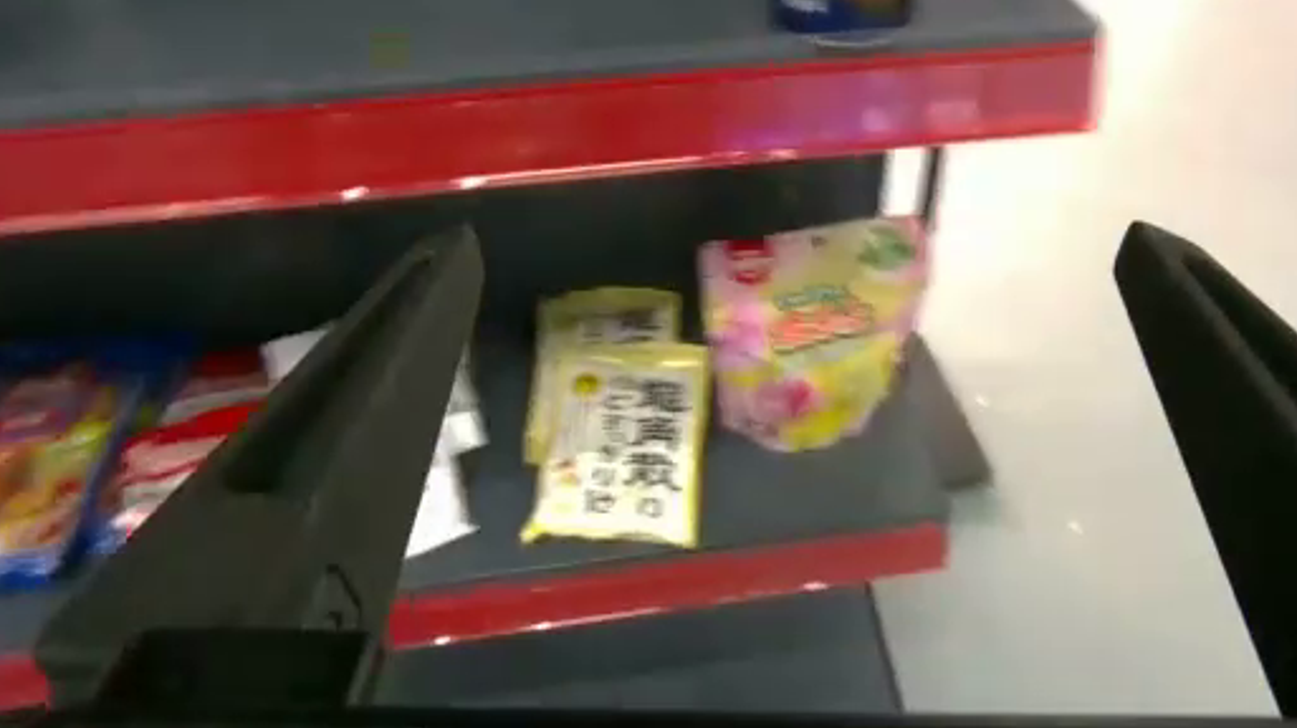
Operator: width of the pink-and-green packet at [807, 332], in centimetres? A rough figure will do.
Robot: I'd estimate 16 cm.
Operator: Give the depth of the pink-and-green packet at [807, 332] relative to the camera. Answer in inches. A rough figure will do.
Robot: It's roughly 25 in from the lens.
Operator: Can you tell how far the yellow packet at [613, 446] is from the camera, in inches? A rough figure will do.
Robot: Depth: 27 in.
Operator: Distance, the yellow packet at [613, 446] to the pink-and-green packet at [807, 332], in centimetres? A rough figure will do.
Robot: I'd say 19 cm.
